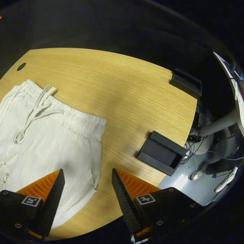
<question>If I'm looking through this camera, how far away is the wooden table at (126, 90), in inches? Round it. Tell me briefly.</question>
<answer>The camera is separated from the wooden table at (126, 90) by 9 inches.</answer>
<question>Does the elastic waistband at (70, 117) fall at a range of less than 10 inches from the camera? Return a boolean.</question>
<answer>true</answer>
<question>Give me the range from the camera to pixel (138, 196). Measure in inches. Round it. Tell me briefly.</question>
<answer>Relative to the camera, pixel (138, 196) sits at a depth of 3 inches.</answer>
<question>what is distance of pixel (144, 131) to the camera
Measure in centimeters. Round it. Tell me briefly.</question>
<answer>The z-distance from the camera to pixel (144, 131) is 19 centimeters.</answer>
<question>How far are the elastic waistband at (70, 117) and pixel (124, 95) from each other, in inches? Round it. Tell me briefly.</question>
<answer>A string stretched from the elastic waistband at (70, 117) to pixel (124, 95) would measure 4 inches.</answer>
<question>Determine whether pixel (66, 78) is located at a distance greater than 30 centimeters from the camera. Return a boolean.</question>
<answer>false</answer>
